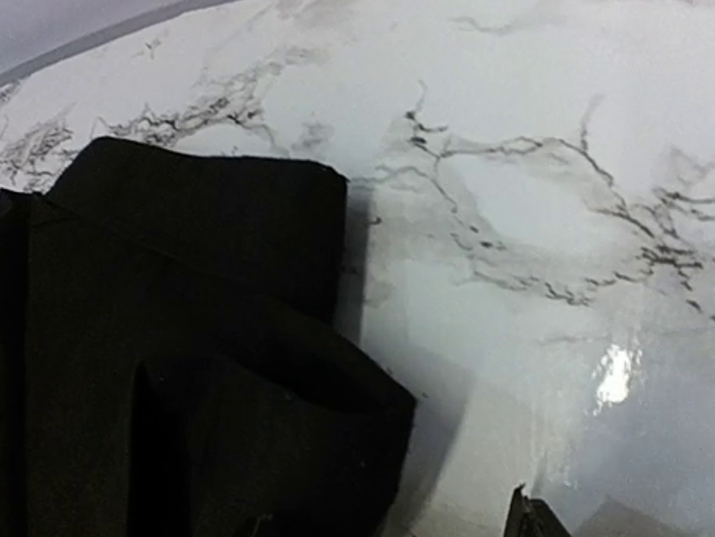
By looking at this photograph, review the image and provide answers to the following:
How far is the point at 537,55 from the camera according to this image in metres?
0.143

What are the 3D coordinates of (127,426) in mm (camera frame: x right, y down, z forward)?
(-67, 46, 143)

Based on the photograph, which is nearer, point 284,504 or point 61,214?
point 284,504

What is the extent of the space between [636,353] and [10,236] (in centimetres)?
25.3

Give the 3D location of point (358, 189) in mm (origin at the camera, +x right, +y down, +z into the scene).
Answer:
(0, -23, 158)

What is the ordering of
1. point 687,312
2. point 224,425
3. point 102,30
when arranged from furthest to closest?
point 102,30 > point 224,425 > point 687,312

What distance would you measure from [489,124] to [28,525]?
0.220 m

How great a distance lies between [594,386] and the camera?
11.1cm

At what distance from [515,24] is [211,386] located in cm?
13.9

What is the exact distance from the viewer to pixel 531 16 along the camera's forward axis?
0.149m

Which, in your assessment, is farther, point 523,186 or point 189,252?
point 189,252

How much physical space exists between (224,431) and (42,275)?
132mm

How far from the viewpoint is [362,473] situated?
0.343 ft

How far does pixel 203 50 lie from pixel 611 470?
8.81 inches

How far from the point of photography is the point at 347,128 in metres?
0.167

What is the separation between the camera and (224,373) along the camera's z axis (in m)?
0.133

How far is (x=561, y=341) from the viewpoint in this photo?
11.7cm

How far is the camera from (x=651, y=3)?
130 mm

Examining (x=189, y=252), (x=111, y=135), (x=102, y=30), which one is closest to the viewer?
(x=189, y=252)

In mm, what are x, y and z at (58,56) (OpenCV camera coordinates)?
(-220, -154, 333)

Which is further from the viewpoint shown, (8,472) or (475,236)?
(8,472)

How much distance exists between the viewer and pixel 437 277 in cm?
13.7

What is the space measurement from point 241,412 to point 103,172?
13.7cm
